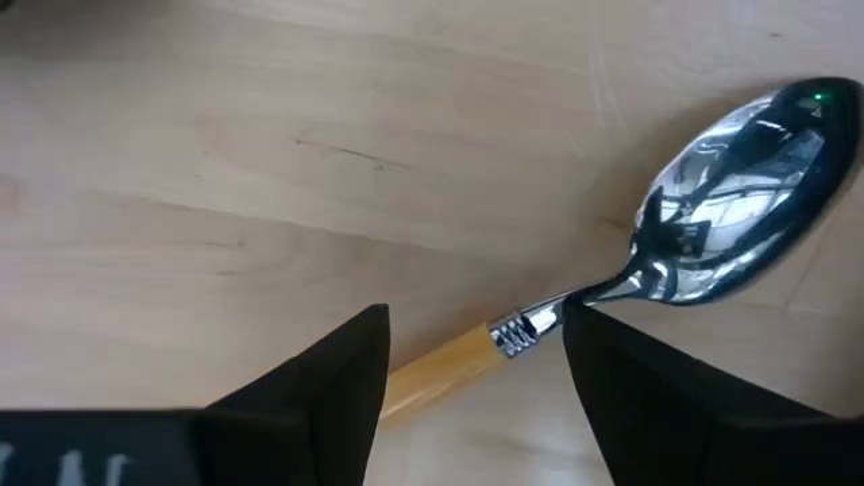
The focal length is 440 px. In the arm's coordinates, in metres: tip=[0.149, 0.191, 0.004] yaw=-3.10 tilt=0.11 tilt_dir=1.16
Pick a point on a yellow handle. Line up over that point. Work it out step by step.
Yellow handle: at (439, 371)
Going straight down, the gripper lands at: (477, 301)
Offset right in the image ≈ -0.010 m
Offset up in the image ≈ -0.018 m
Image right, in the arm's axes = (cos(yaw), sin(yaw)) = (cos(-3.10), sin(-3.10)) = (-0.999, -0.042)
Image up, in the arm's axes = (-sin(yaw), cos(yaw)) = (0.042, -0.999)
Move = offset right · image right + offset up · image up = -0.010 · (-0.999, -0.042) + (-0.018) · (0.042, -0.999) = (0.009, 0.018) m
New position = tip + move = (0.149, 0.191) + (0.009, 0.018) = (0.158, 0.209) m
Length of the move = √(0.009² + 0.018²) = 0.02012 m
Lined up before moving (within 0.02 m)? 0.02012 ≥ 0.02, so no
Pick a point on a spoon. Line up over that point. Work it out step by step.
Spoon: at (716, 150)
Going straight down, the gripper lands at: (477, 301)
Offset right in the image ≈ 0.050 m
Offset up in the image ≈ 0.042 m
Image right, in the arm's axes = (cos(yaw), sin(yaw)) = (cos(-3.10), sin(-3.10)) = (-0.999, -0.042)
Image up, in the arm's axes = (-sin(yaw), cos(yaw)) = (0.042, -0.999)
Move = offset right · image right + offset up · image up = 0.050 · (-0.999, -0.042) + 0.042 · (0.042, -0.999) = (-0.048, -0.044) m
New position = tip + move = (0.149, 0.191) + (-0.048, -0.044) = (0.101, 0.147) m
Length of the move = √((-0.048)² + (-0.044)²) = 0.065 m
Lined up before moving (within 0.02 m)? 0.065 ≥ 0.02, so no
